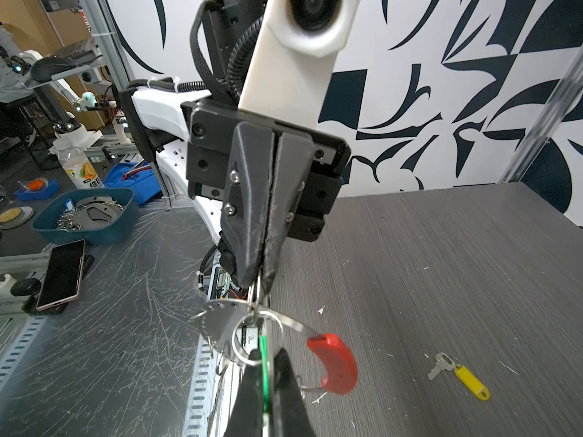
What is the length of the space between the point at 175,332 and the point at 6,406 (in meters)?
0.278

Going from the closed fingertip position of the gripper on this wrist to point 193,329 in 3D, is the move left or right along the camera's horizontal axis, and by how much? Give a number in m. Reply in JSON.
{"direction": "left", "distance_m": 0.176}

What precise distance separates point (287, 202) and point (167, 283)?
50.6cm

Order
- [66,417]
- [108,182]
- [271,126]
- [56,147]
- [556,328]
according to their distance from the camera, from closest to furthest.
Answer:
[271,126]
[66,417]
[556,328]
[56,147]
[108,182]

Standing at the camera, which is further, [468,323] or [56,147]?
[56,147]

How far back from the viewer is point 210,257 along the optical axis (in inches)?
22.09

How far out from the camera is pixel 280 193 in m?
0.112

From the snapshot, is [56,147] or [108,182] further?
[108,182]

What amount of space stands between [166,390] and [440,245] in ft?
2.016

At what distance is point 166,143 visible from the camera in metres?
0.438

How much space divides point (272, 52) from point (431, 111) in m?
0.677

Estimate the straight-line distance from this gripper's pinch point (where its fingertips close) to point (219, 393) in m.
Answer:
0.368

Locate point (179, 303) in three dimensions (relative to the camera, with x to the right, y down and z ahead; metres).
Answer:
(-0.234, 0.164, 0.483)

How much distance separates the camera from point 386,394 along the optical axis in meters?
0.387

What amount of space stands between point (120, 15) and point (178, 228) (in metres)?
0.447

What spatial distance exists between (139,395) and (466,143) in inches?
36.92

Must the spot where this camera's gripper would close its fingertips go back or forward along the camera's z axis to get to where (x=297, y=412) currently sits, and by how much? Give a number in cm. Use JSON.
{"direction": "back", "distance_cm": 2.9}

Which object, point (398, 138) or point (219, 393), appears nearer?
point (219, 393)

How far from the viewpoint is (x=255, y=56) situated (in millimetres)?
127

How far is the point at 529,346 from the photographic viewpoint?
44.2 cm

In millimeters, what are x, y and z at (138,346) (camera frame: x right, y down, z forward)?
(-283, 220, 421)

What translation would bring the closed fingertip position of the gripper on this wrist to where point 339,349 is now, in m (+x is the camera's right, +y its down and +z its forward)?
(0.032, 0.004, 0.020)

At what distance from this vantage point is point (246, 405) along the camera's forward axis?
66 mm

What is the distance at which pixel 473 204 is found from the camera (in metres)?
0.692

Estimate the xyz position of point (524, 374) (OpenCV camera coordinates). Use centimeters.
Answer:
(35.3, 22.3, 41.2)

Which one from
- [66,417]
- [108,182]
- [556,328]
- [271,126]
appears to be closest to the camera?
[271,126]

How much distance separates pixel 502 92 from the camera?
65.9 cm
